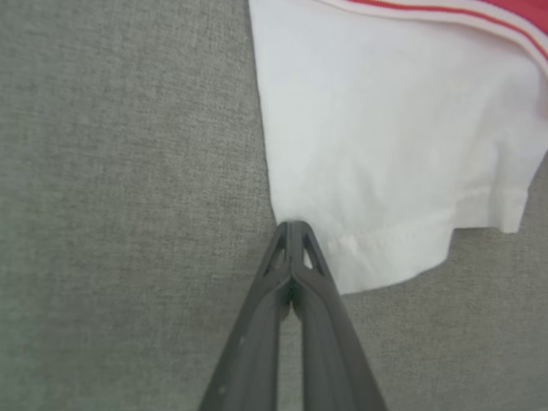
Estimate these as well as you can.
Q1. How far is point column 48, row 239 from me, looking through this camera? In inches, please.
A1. 3.2 inches

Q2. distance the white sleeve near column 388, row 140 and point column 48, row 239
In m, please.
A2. 0.105 meters

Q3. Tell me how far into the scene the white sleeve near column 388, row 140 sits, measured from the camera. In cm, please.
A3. 9.9 centimeters

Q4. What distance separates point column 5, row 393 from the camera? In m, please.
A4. 0.079 meters

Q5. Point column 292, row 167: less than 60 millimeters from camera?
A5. no

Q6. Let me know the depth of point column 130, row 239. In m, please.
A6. 0.088 meters

